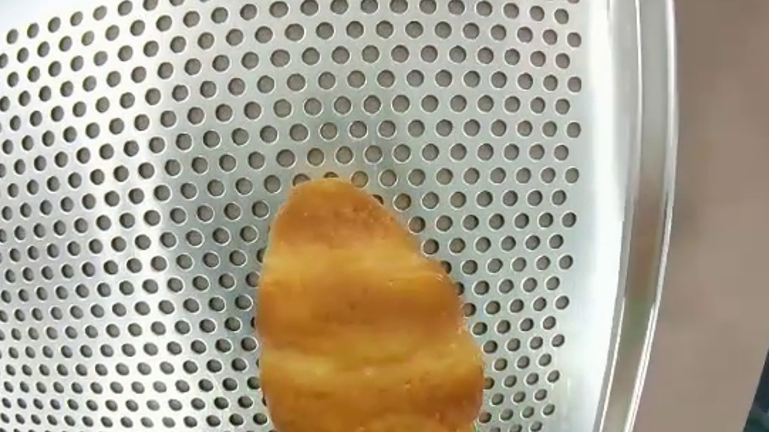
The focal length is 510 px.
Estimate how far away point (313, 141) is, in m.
0.138
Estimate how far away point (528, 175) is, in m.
0.148
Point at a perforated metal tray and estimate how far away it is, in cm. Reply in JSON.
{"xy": [131, 93], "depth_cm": 12.8}
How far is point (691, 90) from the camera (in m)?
0.143
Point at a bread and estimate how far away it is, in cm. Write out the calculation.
Position in the image: (371, 373)
Endpoints: (266, 398), (482, 385)
Span in pixels = sqrt((482 - 266)^2 + (398 - 385)^2) = 216 px
Actual span ≈ 4.5 cm
Depth = focal length * actual span / span in pixels = 510 * 4.5 / 216 = 10.6 cm
